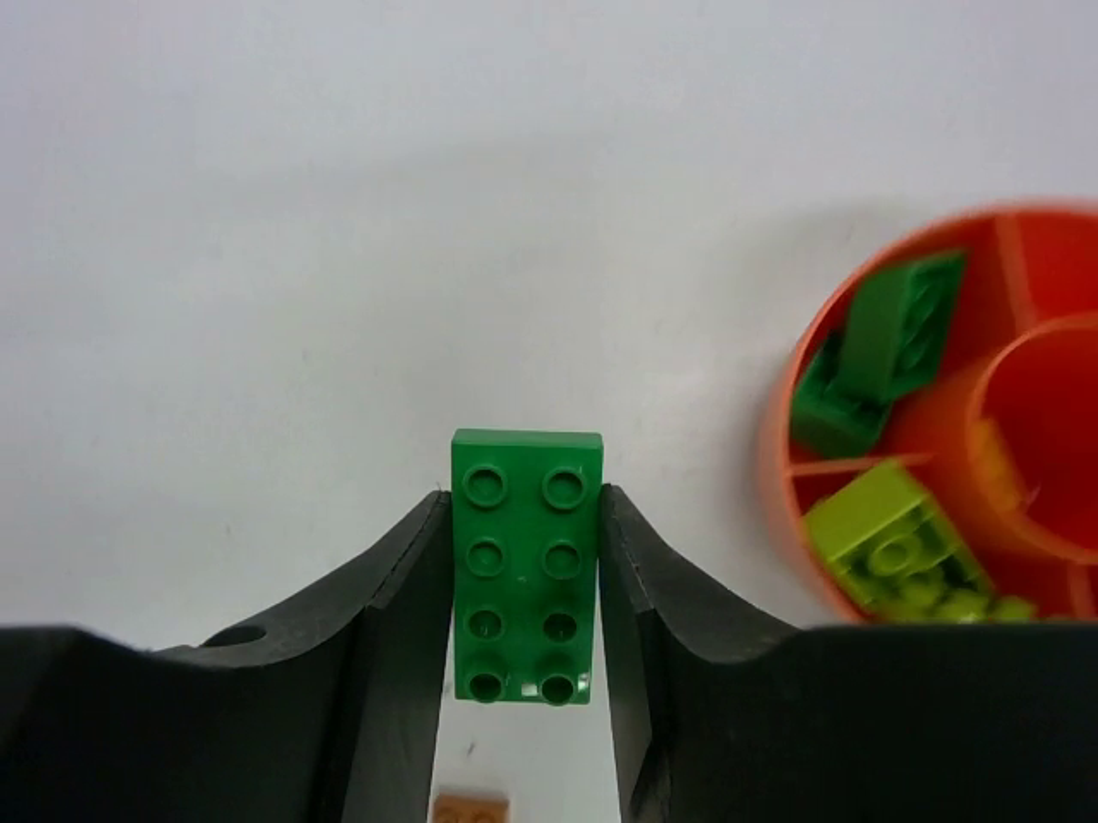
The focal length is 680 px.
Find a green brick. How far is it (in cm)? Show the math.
Position in the image: (527, 487)
Edges: (518, 699), (528, 432)
Size in the image = sqrt((528 - 518)^2 + (699 - 432)^2) = 267 px
Physical size ≈ 5.9 cm
Distance from the camera = focal length * physical size / size in the image = 680 * 5.9 / 267 = 15.0 cm
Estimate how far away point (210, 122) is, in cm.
37.5
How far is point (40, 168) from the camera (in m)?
0.390
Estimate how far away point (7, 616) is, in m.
0.342
